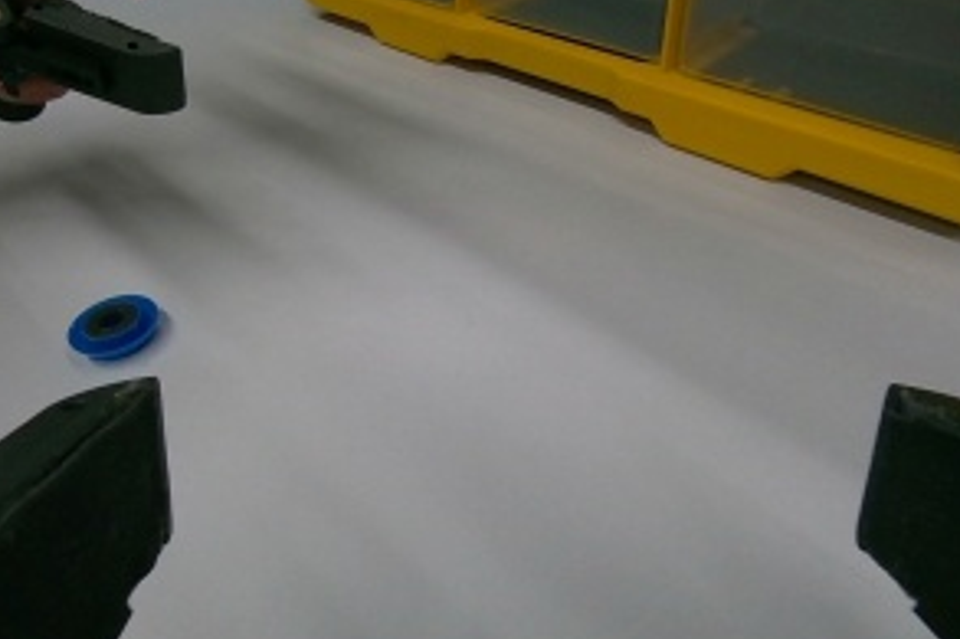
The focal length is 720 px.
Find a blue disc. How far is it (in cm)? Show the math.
Position in the image: (113, 332)
Endpoints: (70, 327), (155, 327)
Size in pixels = 155 - 70 = 85 px
Actual size ≈ 2.8 cm
Depth = focal length * actual size / size in pixels = 720 * 2.8 / 85 = 23.7 cm
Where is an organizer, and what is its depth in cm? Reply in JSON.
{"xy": [899, 77], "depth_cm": 23.7}
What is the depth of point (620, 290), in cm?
23.6
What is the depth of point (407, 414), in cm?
20.5
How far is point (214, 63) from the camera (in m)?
0.412
